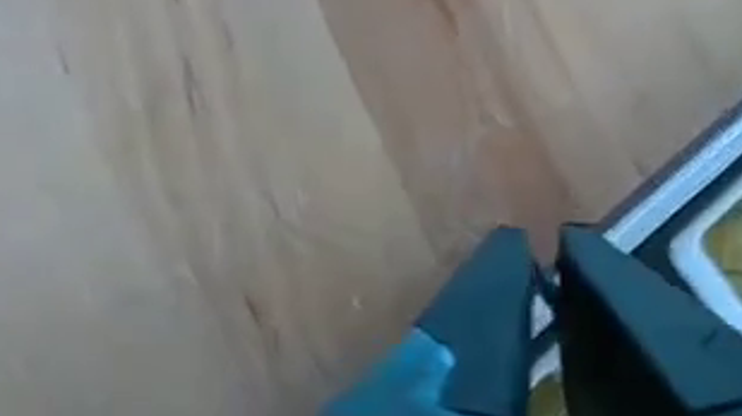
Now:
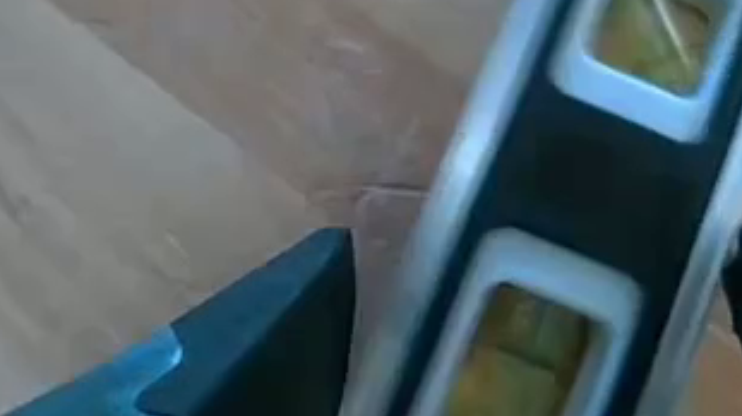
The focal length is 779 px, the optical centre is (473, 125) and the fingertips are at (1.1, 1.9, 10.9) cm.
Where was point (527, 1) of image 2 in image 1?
[677, 182]
